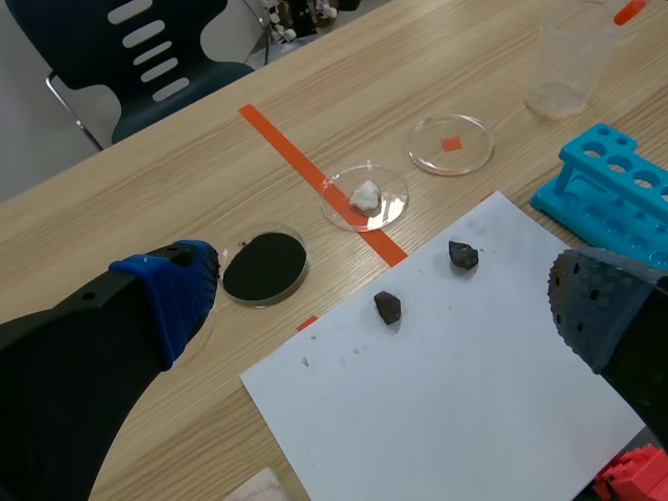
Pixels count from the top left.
the point at (614,467) depth value: 10.7 inches
the point at (564,150) depth value: 13.1 inches
the point at (544,292) depth value: 13.6 inches
